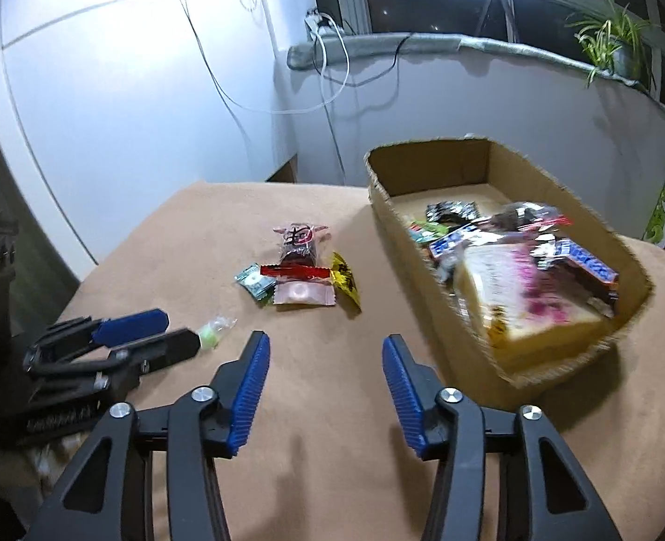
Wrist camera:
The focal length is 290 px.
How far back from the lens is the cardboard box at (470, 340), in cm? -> 12.2 cm
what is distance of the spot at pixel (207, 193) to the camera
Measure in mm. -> 405 mm
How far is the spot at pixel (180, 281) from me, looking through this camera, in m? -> 0.270 m
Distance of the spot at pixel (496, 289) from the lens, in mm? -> 153 mm
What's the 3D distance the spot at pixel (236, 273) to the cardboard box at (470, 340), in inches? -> 8.5 in
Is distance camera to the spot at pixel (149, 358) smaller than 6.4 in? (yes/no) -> Yes
